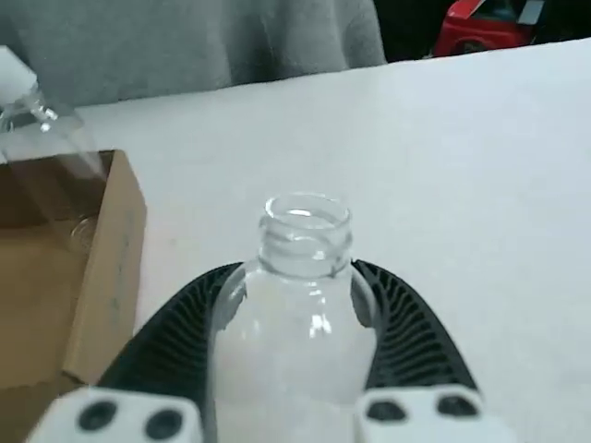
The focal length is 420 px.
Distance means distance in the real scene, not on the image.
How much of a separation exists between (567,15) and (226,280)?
1754mm

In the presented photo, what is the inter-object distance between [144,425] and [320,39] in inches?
17.78

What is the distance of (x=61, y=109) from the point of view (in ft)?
0.684

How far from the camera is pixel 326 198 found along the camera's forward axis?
295 mm

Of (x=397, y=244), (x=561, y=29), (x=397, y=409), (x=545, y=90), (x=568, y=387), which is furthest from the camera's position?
(x=561, y=29)

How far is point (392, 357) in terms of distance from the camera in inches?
3.63

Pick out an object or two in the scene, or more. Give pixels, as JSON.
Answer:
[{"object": "upright bottle", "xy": [304, 232]}]

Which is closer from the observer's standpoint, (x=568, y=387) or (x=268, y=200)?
(x=568, y=387)

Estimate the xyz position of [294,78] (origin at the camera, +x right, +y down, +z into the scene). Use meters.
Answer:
(-0.010, -0.153, 0.447)

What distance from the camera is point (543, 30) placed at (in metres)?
1.521

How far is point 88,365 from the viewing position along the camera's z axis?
16.1 cm

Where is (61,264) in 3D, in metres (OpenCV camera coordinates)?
(-0.148, 0.026, 0.256)

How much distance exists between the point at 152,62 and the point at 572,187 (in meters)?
0.383

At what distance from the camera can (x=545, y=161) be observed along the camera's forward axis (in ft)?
1.068

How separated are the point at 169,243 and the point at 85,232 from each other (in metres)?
0.053

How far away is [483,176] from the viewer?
12.34 inches

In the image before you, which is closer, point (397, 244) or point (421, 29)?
point (397, 244)

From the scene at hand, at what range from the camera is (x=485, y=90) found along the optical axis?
1.357 ft
